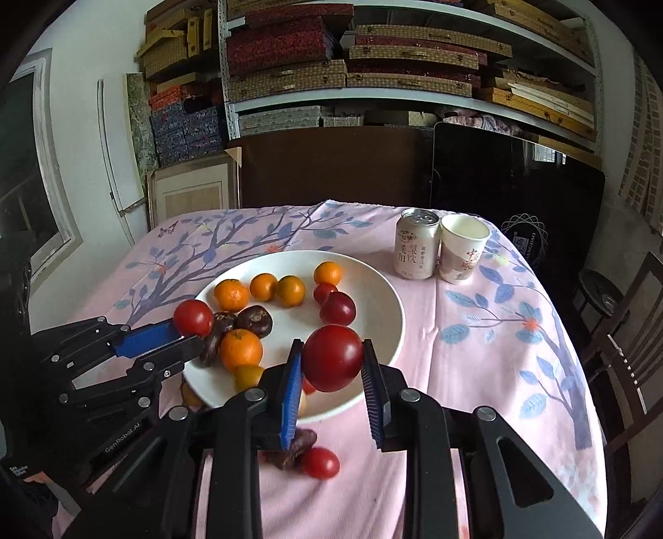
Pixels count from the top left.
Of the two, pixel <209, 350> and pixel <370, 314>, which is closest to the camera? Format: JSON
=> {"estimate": "pixel <209, 350>"}
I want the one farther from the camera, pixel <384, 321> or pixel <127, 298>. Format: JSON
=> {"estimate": "pixel <127, 298>"}
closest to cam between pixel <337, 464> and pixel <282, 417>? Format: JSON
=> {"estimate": "pixel <282, 417>"}
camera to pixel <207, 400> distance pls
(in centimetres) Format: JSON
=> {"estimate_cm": 18.7}
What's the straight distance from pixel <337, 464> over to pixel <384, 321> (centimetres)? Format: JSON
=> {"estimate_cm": 15.8}
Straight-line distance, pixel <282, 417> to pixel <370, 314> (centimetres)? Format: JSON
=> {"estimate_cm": 23.5}
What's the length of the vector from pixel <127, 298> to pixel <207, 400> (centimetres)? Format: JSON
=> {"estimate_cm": 32.1}
